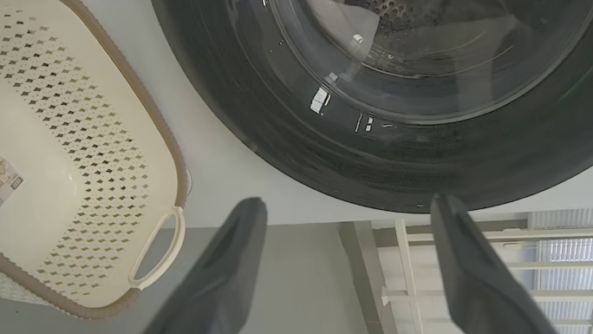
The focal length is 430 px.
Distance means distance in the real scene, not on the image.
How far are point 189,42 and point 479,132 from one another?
0.968 feet

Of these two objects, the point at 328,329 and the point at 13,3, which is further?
the point at 328,329

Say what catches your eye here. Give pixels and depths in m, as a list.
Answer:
- door (191,11): 0.397 m

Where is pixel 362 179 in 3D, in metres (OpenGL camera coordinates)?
(0.073, -0.014, -0.454)

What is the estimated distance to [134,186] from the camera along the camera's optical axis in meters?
0.568

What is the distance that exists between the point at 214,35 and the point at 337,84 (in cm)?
13.9

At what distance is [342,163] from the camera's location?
1.474 ft

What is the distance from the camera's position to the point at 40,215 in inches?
20.93

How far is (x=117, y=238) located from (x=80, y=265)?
1.86 inches

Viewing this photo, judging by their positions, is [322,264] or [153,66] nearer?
[153,66]

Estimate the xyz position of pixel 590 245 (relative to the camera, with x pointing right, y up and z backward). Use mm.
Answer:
(1147, -310, -1506)

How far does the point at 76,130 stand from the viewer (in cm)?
54.6

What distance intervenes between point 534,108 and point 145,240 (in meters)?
0.446

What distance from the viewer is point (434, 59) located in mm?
459

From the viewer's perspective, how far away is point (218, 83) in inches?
16.88

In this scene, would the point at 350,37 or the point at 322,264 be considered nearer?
the point at 350,37

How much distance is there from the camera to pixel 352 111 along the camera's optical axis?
1.451 ft

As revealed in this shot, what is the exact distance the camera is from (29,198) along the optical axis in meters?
0.521
